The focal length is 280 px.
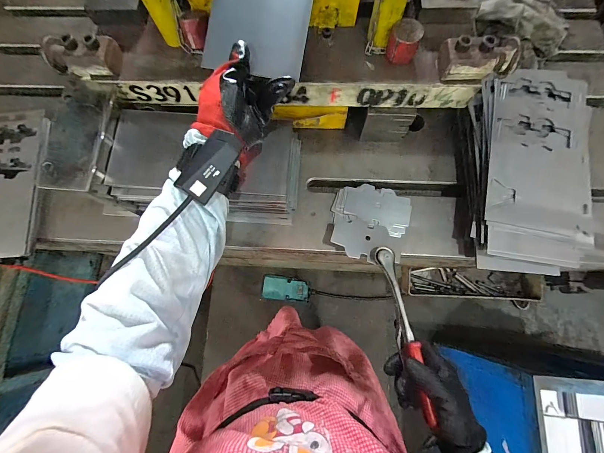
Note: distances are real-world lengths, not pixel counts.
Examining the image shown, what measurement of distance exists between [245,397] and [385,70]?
0.49 m

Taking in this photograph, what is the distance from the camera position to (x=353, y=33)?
0.41m

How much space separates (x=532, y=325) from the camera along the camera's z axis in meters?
1.41

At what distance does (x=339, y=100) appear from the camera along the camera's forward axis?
0.42 m

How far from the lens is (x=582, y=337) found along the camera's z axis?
1.36m

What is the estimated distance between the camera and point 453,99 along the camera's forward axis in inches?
16.19

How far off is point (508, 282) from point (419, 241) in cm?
40.7

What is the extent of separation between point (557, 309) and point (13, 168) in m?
2.10

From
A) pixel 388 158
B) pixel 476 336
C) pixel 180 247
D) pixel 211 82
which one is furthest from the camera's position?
pixel 476 336

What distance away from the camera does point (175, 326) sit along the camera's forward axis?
0.27 m

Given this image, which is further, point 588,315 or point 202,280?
point 588,315

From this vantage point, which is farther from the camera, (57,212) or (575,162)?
(57,212)

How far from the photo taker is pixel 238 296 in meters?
1.31

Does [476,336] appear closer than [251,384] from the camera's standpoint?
No

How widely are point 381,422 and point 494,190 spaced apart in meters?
0.37

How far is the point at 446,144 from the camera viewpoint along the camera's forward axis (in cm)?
50.0

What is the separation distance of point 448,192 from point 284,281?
83.3cm

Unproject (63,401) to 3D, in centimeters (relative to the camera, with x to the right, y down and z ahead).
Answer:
(-15.1, 11.0, 17.8)

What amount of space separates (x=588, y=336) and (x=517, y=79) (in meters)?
1.57

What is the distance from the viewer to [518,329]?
1438mm

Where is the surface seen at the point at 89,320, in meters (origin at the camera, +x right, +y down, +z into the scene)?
(-0.177, 0.078, 0.234)

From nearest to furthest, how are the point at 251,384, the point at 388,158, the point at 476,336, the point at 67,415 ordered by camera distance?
the point at 67,415 → the point at 251,384 → the point at 388,158 → the point at 476,336

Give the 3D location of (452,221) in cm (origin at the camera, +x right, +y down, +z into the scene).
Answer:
(25.4, -0.9, 47.3)
